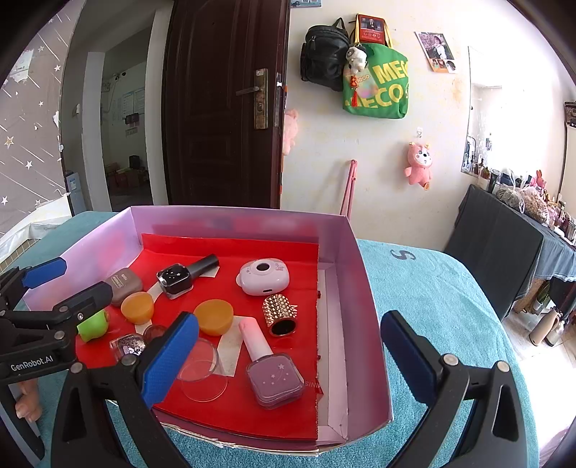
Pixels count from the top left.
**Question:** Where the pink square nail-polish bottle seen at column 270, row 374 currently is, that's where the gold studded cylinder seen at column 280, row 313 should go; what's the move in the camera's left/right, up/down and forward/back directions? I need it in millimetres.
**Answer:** left by 6 mm, down by 32 mm, back by 43 mm

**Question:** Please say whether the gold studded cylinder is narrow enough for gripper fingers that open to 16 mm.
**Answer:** no

